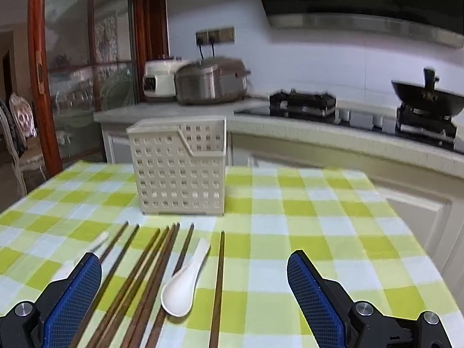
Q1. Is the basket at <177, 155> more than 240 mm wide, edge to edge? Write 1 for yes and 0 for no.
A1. 0

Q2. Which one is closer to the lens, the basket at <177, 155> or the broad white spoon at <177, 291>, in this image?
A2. broad white spoon

